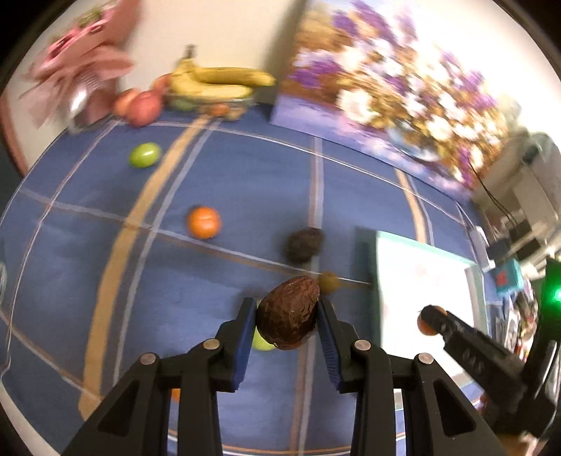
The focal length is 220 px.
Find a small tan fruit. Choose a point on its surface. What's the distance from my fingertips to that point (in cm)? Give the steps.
Where the fingertips would meet: at (283, 302), depth ≈ 13.1 cm
Small tan fruit: at (328, 282), depth ≈ 22.9 cm
Forward = object depth - fingertip depth = 22.9 - 13.1 = 9.8 cm
Right of the fingertips ≈ 4.9 cm
Down from the fingertips ≈ 0.4 cm
Distance = √(forward² + right² + down²) = √(9.8² + 4.9² + 0.4²) = 11.0 cm
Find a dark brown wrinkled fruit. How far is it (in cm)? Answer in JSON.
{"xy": [288, 312], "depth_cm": 10.7}
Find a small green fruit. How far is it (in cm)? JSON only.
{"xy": [144, 155], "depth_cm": 24.1}
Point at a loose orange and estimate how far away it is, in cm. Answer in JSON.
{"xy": [204, 221], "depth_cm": 22.0}
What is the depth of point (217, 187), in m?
0.272
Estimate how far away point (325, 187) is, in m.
0.320
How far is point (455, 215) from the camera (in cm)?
42.2
